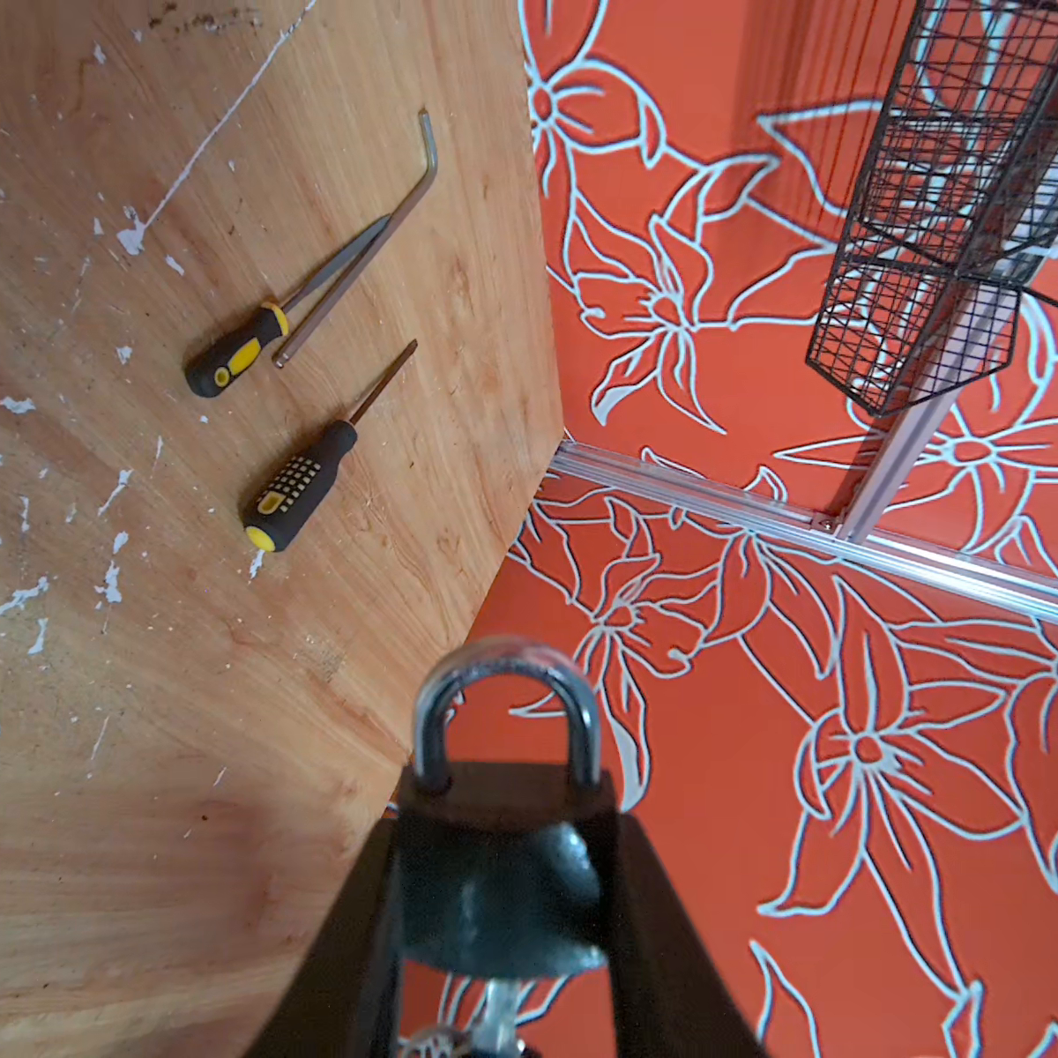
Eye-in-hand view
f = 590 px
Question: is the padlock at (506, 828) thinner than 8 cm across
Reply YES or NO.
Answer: YES.

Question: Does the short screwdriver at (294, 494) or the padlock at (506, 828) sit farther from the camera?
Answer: The short screwdriver.

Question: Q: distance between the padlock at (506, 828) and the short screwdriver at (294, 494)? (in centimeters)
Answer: 28.5 cm.

